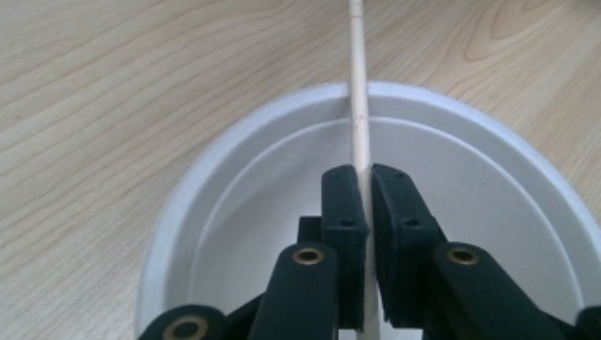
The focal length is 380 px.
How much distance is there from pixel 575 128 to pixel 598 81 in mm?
44

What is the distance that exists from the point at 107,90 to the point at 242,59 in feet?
0.20

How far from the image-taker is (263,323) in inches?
2.17

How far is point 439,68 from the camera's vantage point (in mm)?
197

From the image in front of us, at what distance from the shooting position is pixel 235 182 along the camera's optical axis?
0.11 metres

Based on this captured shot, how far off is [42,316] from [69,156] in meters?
0.06

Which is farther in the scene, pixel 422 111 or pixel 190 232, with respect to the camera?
pixel 422 111

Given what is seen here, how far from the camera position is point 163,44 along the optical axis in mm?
186

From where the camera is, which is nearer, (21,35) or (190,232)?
(190,232)

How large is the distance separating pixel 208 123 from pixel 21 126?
73 millimetres

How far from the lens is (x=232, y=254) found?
125mm

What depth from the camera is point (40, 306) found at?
13.0 centimetres

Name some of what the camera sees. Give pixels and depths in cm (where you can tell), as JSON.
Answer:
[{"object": "white bowl", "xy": [242, 183], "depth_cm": 11.7}, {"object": "thin wooden stick", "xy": [356, 64]}]

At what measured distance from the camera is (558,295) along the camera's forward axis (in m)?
0.11

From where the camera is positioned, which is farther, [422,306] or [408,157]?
[408,157]

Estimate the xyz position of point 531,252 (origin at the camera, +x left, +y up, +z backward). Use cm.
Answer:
(-7.6, -2.7, -11.8)

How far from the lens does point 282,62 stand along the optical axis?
0.19 metres

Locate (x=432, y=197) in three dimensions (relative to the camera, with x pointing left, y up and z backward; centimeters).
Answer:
(-5.0, -1.0, -13.9)
